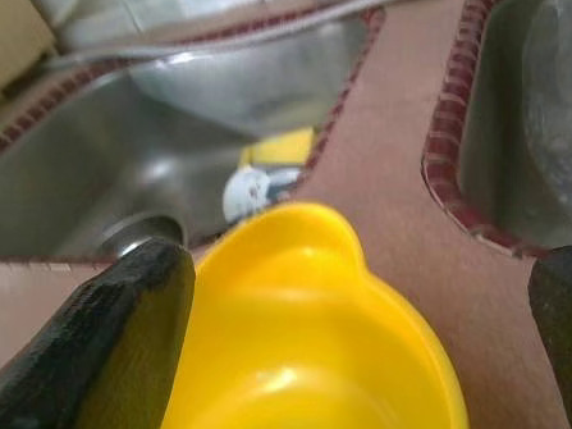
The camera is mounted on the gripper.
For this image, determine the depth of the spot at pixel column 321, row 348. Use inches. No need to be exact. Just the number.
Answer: 6
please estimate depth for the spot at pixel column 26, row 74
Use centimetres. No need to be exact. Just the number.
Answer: 67
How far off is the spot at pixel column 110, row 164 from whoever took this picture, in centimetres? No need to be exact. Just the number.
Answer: 65
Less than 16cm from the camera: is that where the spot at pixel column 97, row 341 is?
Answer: yes
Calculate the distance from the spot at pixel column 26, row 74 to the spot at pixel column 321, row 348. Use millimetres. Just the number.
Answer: 655
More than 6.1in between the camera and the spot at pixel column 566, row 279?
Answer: no
